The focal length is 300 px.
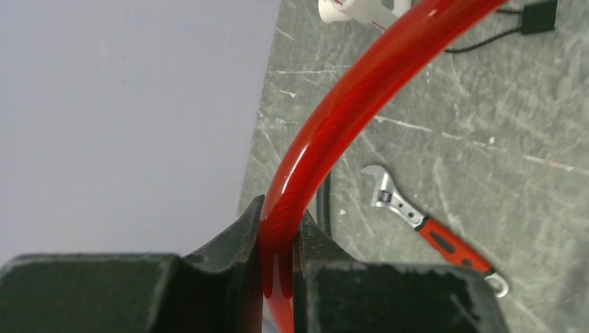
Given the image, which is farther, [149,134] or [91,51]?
[149,134]

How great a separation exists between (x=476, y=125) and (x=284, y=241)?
1.332 ft

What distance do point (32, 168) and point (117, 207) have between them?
0.455 ft

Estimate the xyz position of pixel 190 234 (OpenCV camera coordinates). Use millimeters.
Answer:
(-231, 149, 672)

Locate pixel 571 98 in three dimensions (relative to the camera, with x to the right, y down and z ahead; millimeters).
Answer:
(323, -81, 344)

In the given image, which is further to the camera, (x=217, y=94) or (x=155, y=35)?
(x=217, y=94)

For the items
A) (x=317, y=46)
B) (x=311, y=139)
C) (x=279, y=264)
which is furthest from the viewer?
(x=317, y=46)

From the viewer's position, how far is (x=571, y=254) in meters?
0.350

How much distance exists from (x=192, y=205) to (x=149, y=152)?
0.156m

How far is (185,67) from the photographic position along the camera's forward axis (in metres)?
0.529

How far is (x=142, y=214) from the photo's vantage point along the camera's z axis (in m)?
0.570

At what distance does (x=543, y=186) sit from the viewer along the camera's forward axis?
0.363m

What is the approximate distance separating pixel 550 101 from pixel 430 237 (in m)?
0.226

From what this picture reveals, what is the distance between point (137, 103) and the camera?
494 millimetres

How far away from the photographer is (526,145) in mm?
373

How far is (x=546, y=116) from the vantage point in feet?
1.176

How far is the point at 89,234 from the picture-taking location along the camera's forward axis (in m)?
0.512
